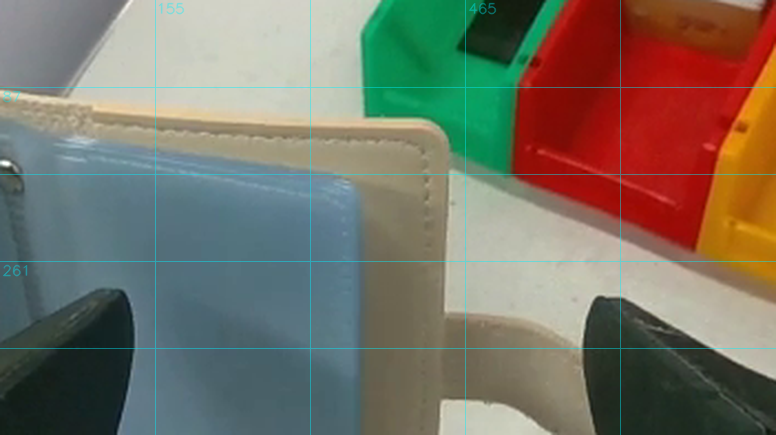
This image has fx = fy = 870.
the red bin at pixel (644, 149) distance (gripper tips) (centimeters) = 43
